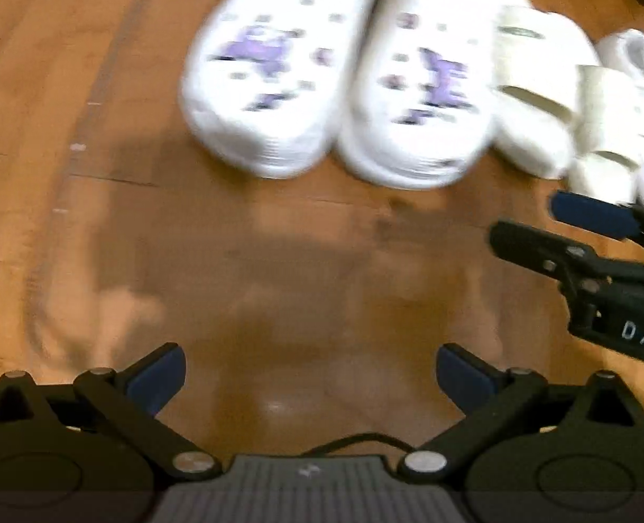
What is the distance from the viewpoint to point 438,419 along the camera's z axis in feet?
0.851

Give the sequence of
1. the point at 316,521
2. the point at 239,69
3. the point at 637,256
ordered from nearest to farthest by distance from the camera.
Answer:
the point at 316,521
the point at 239,69
the point at 637,256

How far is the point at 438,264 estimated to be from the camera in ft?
0.910

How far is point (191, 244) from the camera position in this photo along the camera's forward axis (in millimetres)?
238

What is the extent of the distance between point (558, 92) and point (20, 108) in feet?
1.445

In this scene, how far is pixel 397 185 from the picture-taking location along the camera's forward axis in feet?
0.834

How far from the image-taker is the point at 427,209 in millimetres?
282

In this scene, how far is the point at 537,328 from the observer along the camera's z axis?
29.2cm

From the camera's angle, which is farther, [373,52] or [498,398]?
[373,52]

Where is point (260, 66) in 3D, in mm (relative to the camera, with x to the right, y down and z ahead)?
(-33, -107, 194)

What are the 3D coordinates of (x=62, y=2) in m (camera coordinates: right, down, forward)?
(-0.234, -0.235, 0.237)

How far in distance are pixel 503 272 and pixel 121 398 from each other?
0.287 meters

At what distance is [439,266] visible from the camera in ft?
0.909

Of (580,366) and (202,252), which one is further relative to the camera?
(580,366)

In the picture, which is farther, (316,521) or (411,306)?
(411,306)

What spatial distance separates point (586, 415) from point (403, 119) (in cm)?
18.8

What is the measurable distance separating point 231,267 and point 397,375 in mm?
133

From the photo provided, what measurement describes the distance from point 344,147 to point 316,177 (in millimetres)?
34

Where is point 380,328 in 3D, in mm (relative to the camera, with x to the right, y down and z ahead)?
(39, 45, 259)

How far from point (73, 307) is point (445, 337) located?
0.839ft

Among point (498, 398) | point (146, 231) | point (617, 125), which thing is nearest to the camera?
point (498, 398)

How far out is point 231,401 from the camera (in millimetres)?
229

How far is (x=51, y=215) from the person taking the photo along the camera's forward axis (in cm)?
21.7
